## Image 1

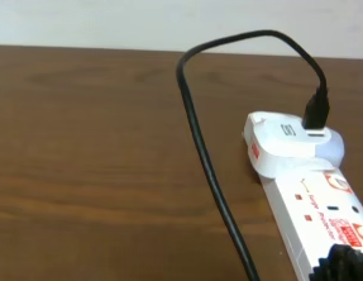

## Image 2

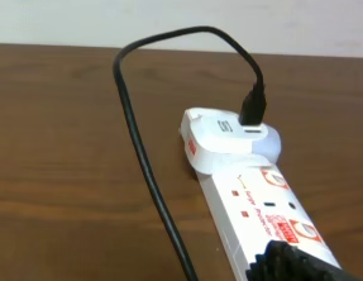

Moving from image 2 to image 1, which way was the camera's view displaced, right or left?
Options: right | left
left
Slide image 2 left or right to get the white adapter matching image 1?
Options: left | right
right
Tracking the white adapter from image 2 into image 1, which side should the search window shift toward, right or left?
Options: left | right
right
